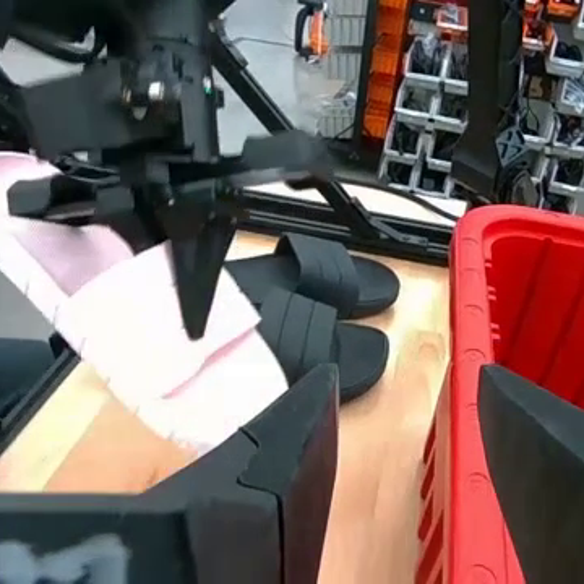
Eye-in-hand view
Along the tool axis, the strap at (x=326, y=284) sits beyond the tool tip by 39.2 cm.
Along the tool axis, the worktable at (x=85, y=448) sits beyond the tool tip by 23.3 cm.
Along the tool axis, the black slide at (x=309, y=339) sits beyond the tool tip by 31.1 cm.
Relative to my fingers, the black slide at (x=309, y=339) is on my left.
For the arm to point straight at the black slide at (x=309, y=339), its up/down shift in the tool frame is 13.8 cm down.
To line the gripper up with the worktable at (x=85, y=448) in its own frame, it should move 21.6 cm left and 19.2 cm down.
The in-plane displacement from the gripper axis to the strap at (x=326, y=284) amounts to 4.0 cm left and 11.6 cm down.
